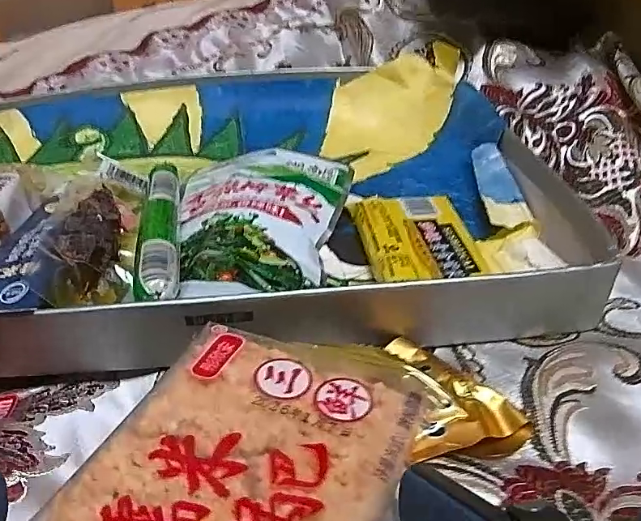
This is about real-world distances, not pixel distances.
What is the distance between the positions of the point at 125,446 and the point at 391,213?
7.51 inches

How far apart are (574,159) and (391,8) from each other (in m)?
0.259

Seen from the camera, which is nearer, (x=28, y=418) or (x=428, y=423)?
(x=428, y=423)

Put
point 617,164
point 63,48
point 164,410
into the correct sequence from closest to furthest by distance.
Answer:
point 164,410, point 617,164, point 63,48

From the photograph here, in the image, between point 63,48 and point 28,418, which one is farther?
point 63,48

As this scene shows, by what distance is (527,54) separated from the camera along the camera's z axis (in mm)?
452

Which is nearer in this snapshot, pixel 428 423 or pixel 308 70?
pixel 428 423

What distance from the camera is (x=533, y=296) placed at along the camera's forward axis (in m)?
0.233

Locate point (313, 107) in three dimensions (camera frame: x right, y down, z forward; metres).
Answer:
(-0.003, -0.110, 0.428)

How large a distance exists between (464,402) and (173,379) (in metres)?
0.096

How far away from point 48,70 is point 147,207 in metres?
0.396

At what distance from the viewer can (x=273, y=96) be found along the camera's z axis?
16.79 inches

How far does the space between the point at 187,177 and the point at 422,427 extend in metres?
0.224

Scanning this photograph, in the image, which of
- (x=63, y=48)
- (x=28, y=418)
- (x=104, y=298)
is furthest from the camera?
(x=63, y=48)

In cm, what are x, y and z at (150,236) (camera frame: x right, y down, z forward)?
(-7.3, -1.1, 25.5)

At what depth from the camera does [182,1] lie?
0.668m

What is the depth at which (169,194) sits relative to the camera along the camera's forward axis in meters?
0.296

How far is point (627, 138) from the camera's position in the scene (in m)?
0.330

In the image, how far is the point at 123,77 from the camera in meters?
0.561

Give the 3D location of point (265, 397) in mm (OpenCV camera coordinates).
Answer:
(-15, 38, 166)

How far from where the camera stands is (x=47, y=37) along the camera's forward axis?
596 mm

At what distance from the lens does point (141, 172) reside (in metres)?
0.358

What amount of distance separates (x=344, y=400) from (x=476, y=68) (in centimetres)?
34.5
